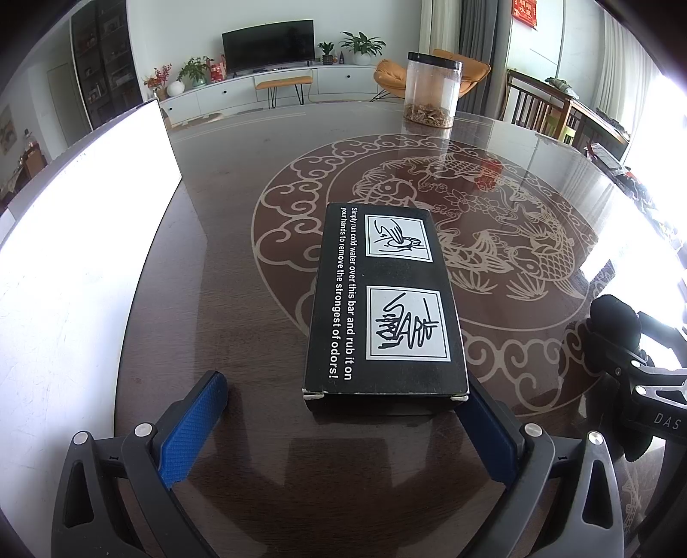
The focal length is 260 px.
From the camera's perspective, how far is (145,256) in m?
0.158

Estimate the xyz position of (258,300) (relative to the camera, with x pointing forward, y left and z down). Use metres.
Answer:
(0.137, 0.042, 0.001)

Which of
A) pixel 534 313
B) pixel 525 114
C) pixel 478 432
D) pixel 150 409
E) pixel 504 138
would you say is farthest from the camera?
pixel 525 114

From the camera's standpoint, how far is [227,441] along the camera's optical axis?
9.5cm

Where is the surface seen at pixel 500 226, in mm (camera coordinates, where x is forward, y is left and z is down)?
(175, -129, -57)

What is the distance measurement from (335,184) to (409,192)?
0.197 ft

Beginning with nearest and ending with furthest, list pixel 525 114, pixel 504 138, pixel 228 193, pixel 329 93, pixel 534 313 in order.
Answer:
pixel 534 313 < pixel 228 193 < pixel 504 138 < pixel 525 114 < pixel 329 93

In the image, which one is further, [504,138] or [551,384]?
[504,138]

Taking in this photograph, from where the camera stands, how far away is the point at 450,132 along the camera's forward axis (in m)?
0.300

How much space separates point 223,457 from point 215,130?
426mm

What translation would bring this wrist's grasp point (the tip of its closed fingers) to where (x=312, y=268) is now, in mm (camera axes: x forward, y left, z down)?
(19, 14, -52)

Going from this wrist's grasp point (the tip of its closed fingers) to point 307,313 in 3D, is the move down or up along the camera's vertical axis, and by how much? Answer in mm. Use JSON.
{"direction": "up", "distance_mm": 27}

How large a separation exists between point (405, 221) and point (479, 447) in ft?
0.333

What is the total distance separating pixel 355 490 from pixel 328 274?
0.087 meters

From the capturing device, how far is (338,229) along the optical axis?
0.378 ft

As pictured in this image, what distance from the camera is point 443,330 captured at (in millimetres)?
87

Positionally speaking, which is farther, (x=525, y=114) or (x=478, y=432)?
(x=525, y=114)

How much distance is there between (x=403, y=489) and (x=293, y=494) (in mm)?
44

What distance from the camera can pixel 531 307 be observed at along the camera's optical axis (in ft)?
0.431

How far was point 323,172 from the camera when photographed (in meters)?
0.214

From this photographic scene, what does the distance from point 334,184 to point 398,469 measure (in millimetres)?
199

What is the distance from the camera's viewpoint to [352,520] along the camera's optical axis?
7.7 cm

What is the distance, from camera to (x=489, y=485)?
78 millimetres

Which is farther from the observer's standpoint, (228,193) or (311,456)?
(228,193)

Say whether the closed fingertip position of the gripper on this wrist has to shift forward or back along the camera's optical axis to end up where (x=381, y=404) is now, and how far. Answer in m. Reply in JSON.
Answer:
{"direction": "back", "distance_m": 0.048}

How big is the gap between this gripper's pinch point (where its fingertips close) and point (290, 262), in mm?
65

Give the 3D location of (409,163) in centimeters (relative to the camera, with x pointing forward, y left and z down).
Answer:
(22.7, -7.0, -13.1)
